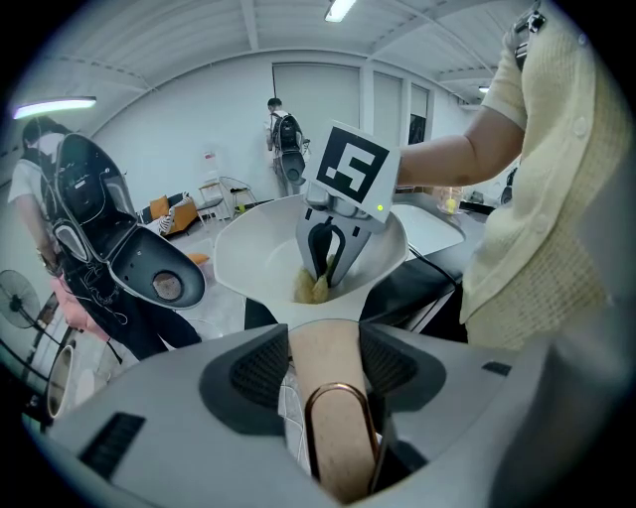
The z-distance from the camera to the surface at 308,269 is 8.4 in.
The surface at 413,308 and the surface at 236,187 sit about 120.8 in from each other.
In camera coordinates, the surface at 413,308 has a depth of 8.7 in.
A string stretched from the surface at 239,161 to the surface at 214,136 would measure 25.4 in.
The camera's distance to the surface at 214,136 comes out to 71.9 in.
